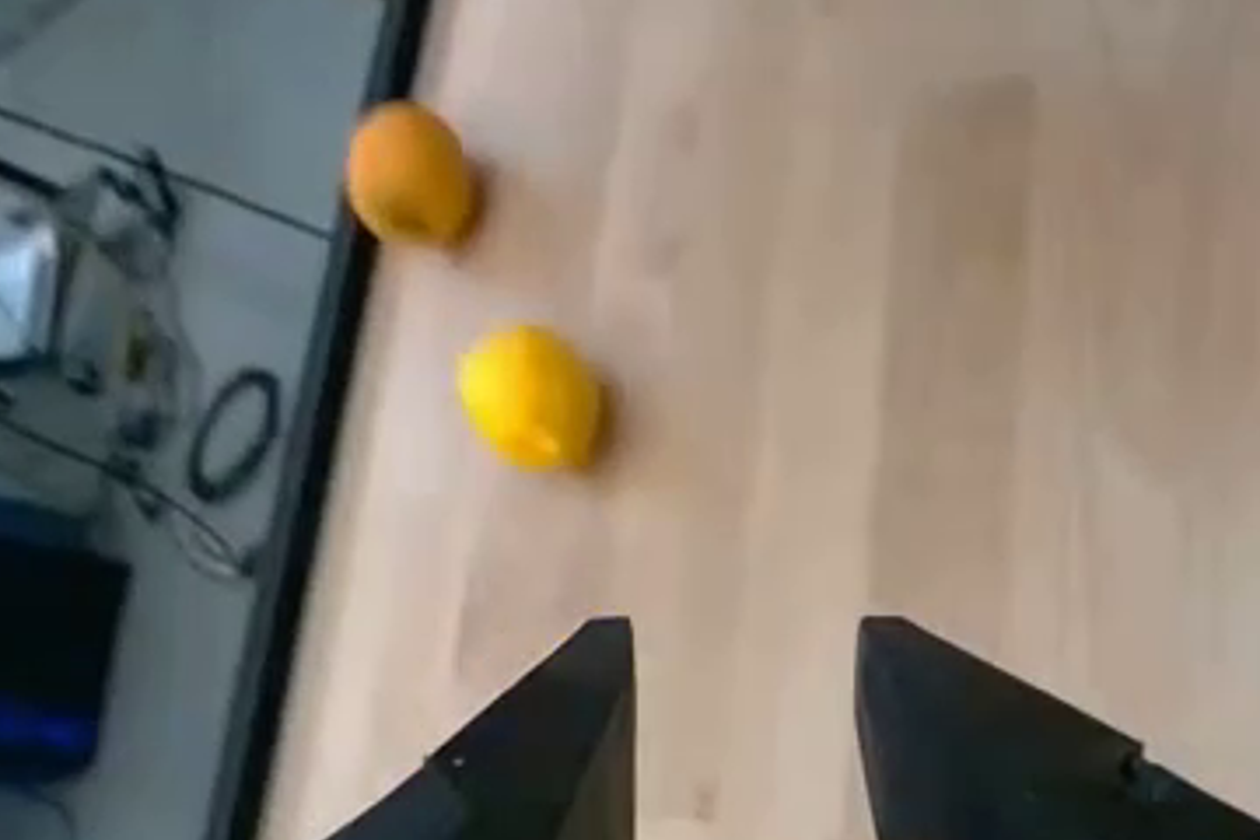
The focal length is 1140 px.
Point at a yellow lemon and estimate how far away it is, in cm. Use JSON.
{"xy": [533, 397], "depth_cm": 42.5}
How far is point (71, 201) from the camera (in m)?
3.10
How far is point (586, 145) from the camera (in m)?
0.51
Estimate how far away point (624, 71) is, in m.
0.51
